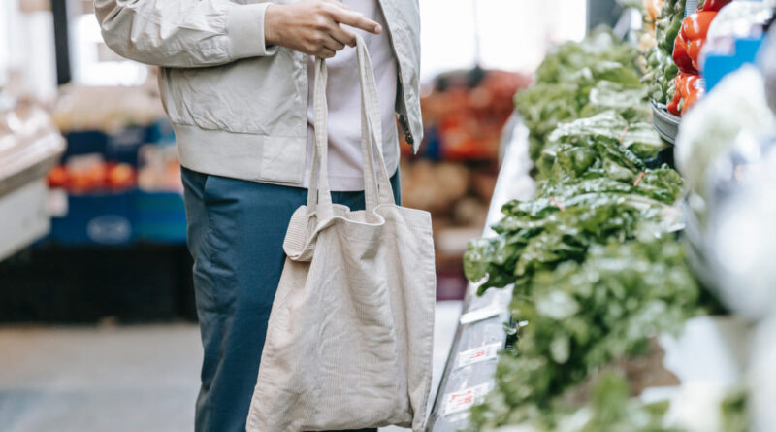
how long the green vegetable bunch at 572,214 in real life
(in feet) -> 1.1
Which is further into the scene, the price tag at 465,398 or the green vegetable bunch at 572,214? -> price tag
